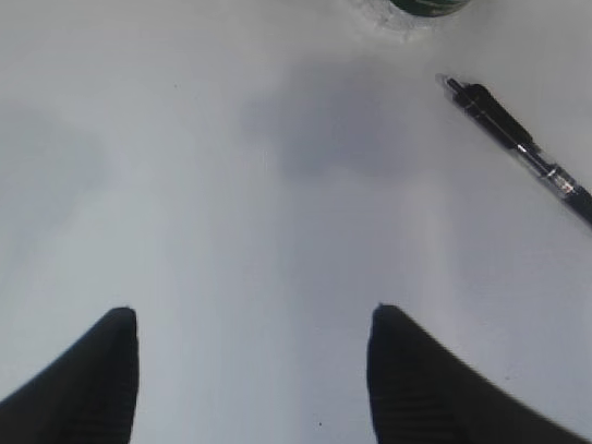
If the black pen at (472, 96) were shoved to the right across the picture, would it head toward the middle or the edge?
the edge
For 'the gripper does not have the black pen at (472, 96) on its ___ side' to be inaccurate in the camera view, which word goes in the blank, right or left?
right
